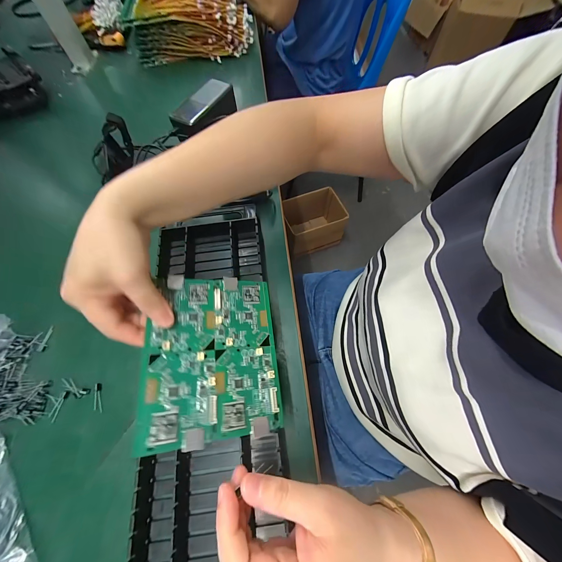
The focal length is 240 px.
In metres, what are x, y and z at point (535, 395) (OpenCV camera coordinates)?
(0.180, 0.081, 0.172)

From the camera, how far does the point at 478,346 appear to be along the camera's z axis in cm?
20.5

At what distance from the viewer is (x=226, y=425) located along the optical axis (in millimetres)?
201

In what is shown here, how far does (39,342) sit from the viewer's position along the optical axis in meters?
0.311

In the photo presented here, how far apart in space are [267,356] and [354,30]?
45.12 inches

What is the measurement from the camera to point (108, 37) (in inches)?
22.64

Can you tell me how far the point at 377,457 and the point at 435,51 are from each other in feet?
8.635

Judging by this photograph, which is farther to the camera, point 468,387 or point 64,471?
point 64,471

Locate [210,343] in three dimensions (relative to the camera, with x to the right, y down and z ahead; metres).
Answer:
(-0.066, 0.058, 0.226)

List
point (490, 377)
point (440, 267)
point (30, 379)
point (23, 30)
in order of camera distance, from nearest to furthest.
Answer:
1. point (490, 377)
2. point (440, 267)
3. point (30, 379)
4. point (23, 30)

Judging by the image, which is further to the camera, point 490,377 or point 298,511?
point 490,377

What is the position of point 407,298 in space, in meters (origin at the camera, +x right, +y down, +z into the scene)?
(0.135, 0.018, 0.260)

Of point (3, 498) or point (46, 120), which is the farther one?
point (46, 120)

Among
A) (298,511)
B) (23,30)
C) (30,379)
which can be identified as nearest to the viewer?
(298,511)

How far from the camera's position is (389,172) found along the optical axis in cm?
26.3

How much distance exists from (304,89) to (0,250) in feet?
3.600

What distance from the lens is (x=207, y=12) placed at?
52.1 cm

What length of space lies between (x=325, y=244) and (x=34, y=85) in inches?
40.65

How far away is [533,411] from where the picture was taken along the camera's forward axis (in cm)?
17.3

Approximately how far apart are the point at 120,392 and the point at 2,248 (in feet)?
2.545

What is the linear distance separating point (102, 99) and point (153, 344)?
721 mm

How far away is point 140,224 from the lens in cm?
20.1

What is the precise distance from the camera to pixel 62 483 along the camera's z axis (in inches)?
9.97
